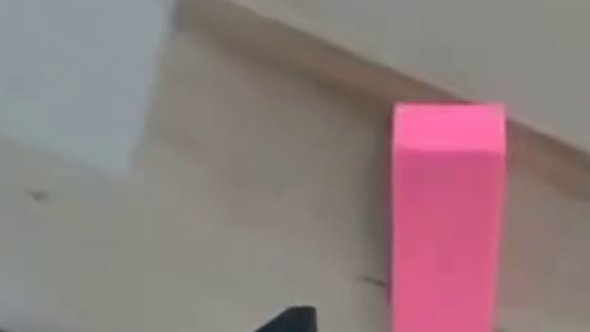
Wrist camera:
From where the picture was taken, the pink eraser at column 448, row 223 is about 0.131 meters away.
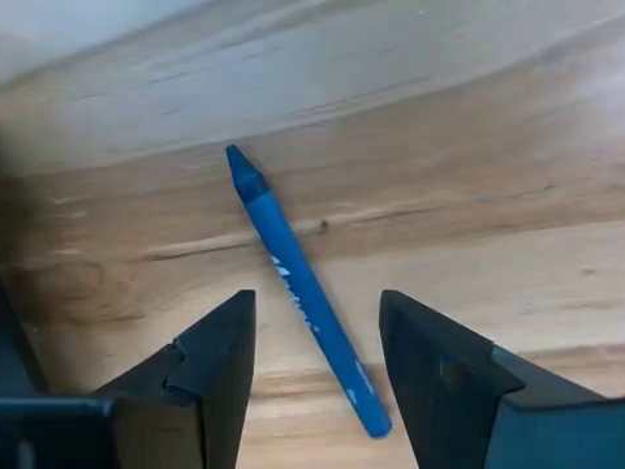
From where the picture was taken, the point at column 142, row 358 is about 0.135 meters away.
